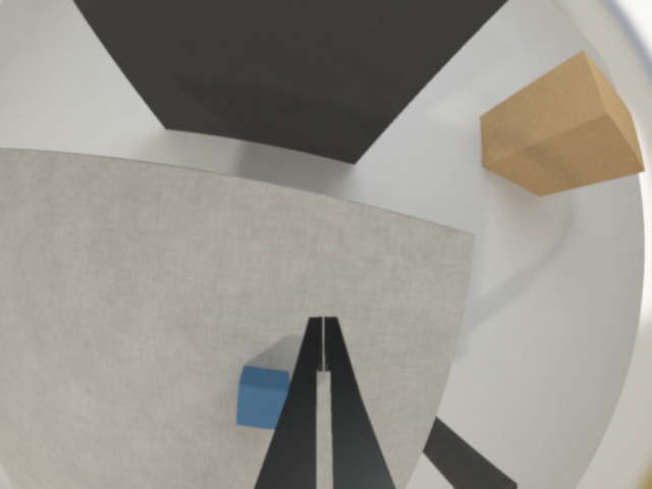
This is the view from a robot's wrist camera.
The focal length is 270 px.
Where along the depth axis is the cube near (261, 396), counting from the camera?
175 mm
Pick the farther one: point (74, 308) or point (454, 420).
point (454, 420)
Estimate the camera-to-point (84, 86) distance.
756 mm
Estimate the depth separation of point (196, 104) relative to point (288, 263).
434 mm
